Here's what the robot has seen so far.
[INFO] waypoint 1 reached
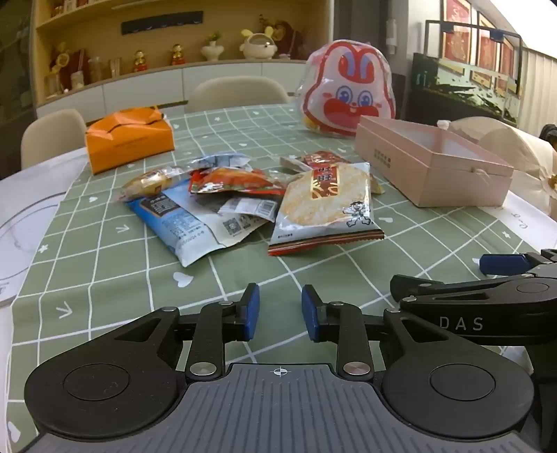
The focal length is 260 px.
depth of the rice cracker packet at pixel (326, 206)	0.204 m
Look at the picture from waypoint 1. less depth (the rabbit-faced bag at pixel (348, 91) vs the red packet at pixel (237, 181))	The red packet
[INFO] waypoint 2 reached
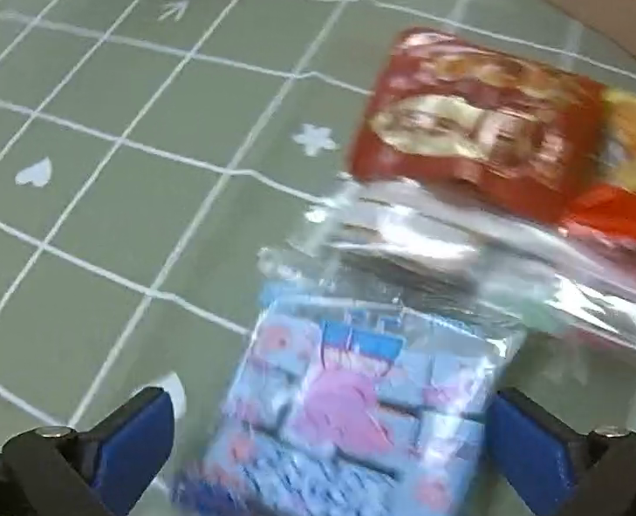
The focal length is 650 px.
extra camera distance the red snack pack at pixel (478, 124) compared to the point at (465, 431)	0.065 m
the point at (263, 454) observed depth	0.138 m
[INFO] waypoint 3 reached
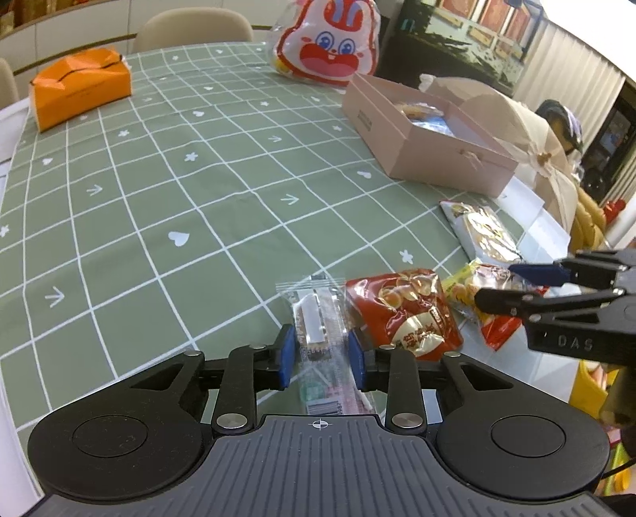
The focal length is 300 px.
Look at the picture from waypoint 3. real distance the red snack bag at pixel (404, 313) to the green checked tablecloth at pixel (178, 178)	0.210 m
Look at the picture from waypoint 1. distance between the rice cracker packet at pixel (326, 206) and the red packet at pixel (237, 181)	0.102 m
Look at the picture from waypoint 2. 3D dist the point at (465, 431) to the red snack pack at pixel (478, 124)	0.104 m
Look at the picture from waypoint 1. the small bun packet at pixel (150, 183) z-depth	0.247 m
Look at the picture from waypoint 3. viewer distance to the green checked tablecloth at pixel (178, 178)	0.232 m
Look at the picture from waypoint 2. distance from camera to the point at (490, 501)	0.144 m
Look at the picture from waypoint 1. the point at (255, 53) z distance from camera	1.219 m
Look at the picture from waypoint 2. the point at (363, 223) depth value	0.197 m
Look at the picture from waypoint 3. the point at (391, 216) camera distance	0.266 m
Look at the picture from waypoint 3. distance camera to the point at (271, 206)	0.236 m
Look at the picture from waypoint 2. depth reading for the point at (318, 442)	0.137 m
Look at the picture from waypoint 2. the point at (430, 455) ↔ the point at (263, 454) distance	0.036 m
